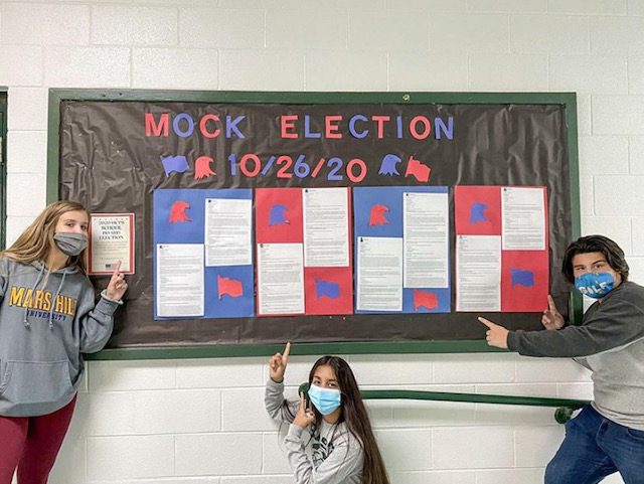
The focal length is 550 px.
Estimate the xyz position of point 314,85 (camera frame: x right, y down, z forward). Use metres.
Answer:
(-0.03, -0.67, 2.32)

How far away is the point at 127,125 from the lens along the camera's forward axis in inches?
89.0

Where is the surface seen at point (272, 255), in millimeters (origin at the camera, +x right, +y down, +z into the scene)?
(-206, 54, 2264)

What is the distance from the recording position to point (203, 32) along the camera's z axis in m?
2.30

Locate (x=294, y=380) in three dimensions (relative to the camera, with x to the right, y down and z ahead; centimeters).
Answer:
(-12, 58, 228)

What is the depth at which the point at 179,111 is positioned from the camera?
2277 millimetres

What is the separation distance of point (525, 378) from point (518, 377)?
3cm

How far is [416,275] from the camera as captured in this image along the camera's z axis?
2301 millimetres

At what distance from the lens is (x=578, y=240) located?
2.13m

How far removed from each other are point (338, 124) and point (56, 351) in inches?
56.0

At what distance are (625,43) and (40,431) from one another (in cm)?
291

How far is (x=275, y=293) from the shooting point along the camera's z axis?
2.26 m

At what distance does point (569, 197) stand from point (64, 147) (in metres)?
2.13

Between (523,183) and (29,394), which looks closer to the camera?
(29,394)

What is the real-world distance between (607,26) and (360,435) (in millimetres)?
2049

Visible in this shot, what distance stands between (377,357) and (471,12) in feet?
5.08

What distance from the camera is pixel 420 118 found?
91.8 inches

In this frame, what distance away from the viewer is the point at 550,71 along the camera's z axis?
94.3 inches

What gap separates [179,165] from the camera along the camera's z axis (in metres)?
2.26
